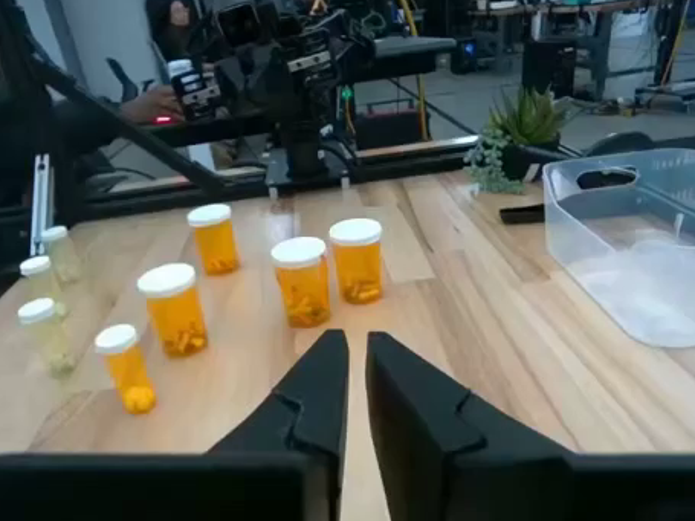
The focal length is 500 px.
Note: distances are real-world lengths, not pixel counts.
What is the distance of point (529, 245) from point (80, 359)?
0.437 metres

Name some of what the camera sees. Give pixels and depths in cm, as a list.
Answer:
- loose group [51, 338]: 37.7 cm

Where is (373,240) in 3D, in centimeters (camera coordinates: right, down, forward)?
(2.1, -1.7, 41.6)

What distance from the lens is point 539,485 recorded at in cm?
4.3

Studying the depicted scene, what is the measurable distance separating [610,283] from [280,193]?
1.539 ft

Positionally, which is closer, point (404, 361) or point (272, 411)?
point (272, 411)

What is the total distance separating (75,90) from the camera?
65.6 centimetres

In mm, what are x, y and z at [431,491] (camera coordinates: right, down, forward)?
(11, 32, 68)

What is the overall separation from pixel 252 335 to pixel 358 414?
0.435 feet

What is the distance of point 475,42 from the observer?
4.826 m

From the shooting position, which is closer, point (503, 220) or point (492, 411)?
point (492, 411)

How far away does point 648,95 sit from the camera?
4041mm

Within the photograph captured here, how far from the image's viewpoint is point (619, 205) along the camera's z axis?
1.739 feet

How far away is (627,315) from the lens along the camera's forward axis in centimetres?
37.2

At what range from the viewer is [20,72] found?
2.076 feet

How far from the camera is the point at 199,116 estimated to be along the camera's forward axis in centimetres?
57.6

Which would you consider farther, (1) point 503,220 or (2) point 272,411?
(1) point 503,220

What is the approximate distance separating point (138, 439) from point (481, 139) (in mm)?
545
